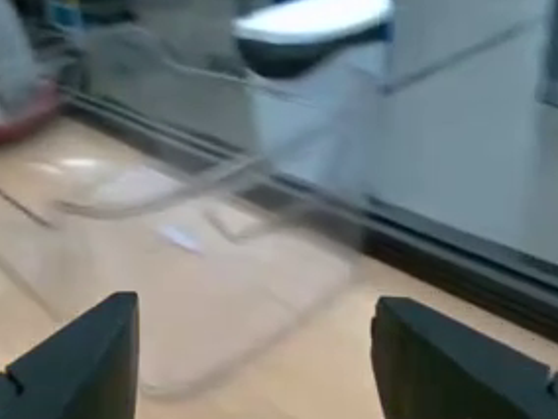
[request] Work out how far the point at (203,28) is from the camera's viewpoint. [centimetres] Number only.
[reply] 370.2
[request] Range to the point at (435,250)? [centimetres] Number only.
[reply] 33.9
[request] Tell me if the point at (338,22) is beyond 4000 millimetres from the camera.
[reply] no
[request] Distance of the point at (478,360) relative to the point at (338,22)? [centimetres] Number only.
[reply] 169.5
